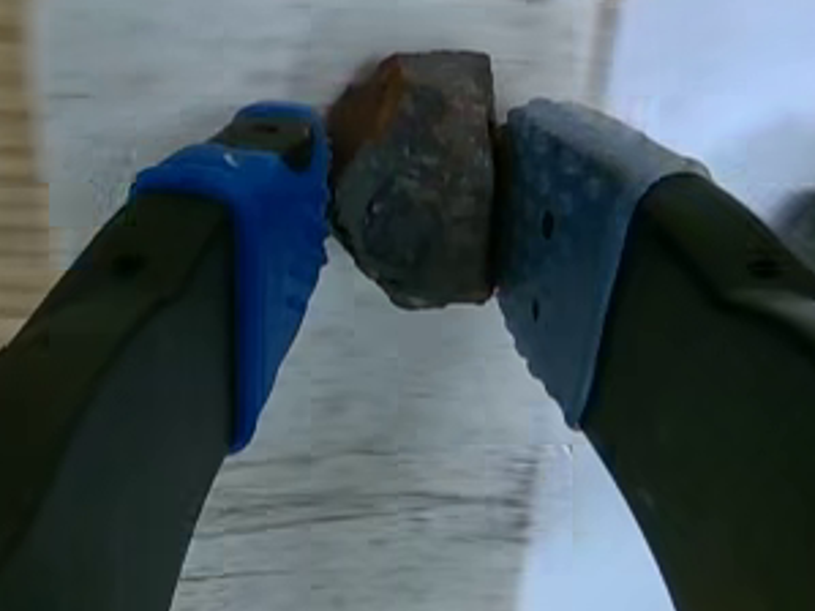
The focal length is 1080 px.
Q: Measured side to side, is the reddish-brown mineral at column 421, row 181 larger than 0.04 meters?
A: No.
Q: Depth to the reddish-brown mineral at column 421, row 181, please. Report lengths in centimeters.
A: 13.0 centimeters.
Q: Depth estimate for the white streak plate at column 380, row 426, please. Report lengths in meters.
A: 0.136 meters.
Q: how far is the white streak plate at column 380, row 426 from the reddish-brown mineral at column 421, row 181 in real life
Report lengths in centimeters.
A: 3.2 centimeters.
